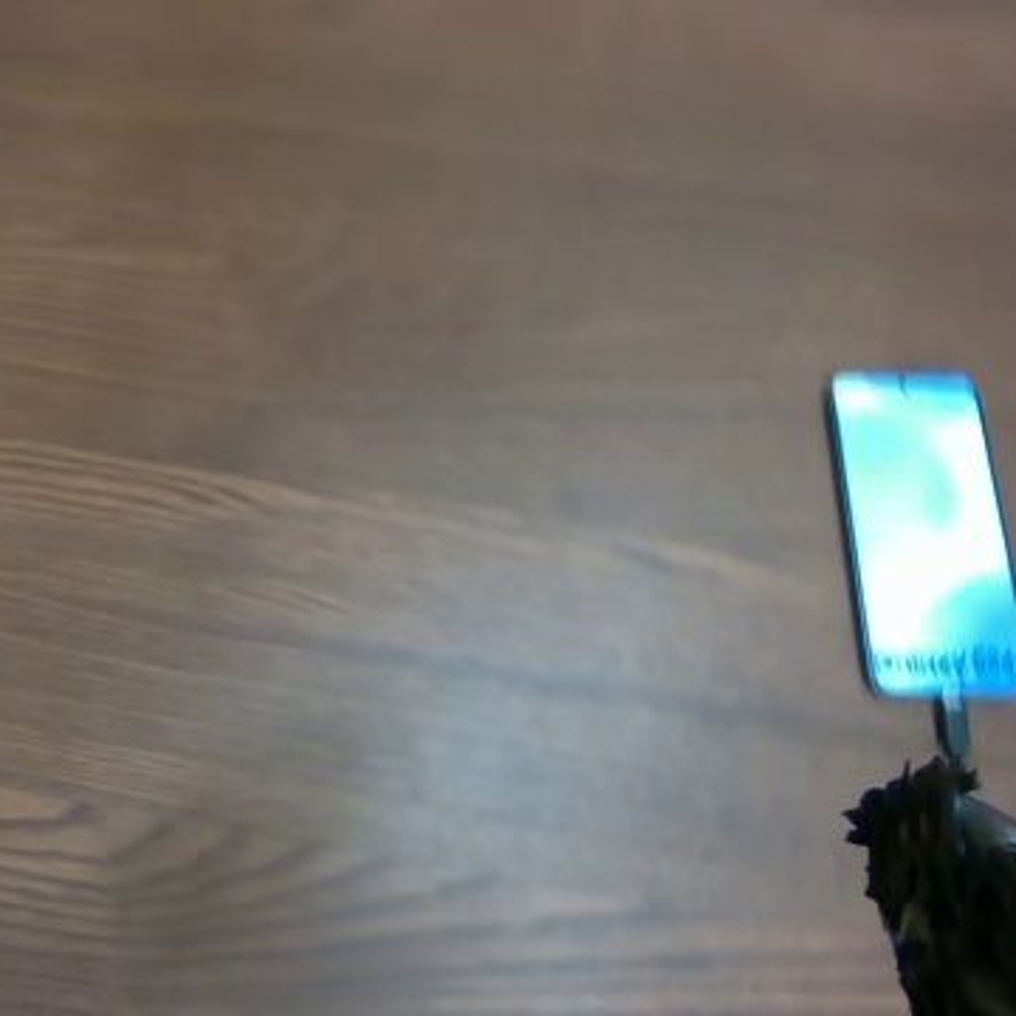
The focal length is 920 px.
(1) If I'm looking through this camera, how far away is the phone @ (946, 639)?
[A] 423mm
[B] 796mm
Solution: A
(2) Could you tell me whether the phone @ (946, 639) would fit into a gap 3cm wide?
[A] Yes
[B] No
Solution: B
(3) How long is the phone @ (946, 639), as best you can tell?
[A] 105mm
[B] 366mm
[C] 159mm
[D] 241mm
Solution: C
